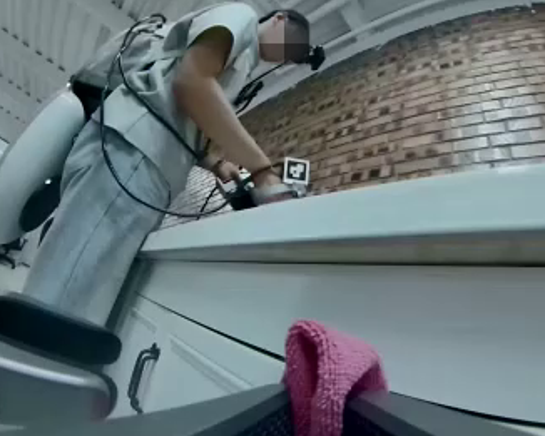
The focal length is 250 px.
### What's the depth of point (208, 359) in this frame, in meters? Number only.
0.266

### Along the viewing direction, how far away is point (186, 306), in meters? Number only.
0.363

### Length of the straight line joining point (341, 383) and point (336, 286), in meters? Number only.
0.119

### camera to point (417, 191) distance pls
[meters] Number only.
0.144

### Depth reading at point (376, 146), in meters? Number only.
0.974

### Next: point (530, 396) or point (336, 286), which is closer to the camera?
point (530, 396)

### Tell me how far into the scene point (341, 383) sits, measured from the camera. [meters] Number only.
0.078

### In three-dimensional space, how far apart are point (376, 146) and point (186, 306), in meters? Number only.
0.931

